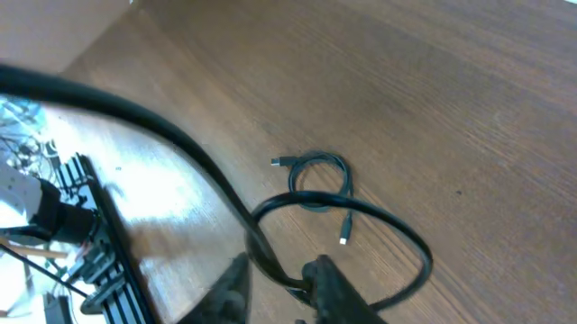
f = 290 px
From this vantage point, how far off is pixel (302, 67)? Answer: Depth: 523 millimetres.
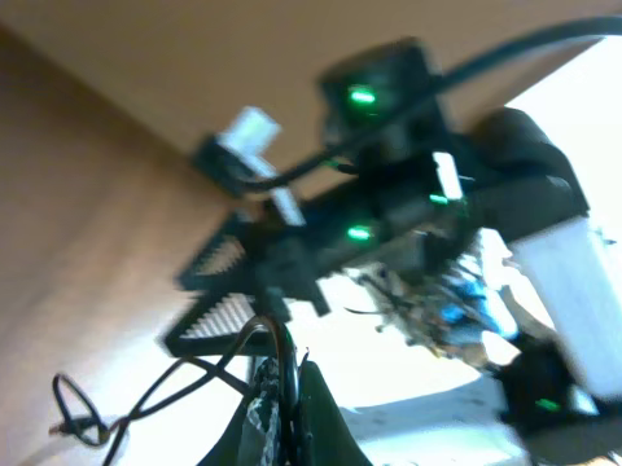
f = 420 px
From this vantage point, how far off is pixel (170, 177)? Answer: Depth: 790 millimetres.
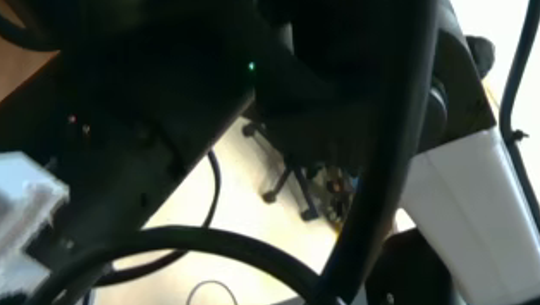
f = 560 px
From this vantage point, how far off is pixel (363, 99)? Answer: Depth: 165 millimetres.
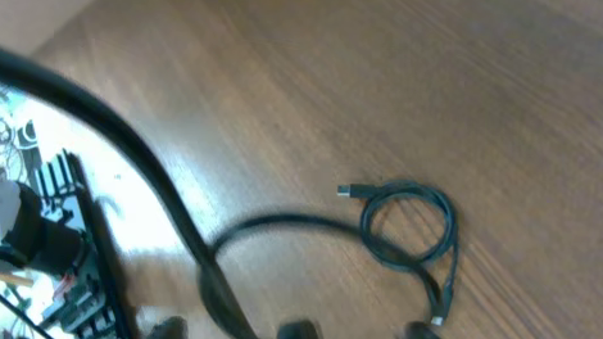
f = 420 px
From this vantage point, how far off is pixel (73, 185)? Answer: Depth: 584 millimetres.
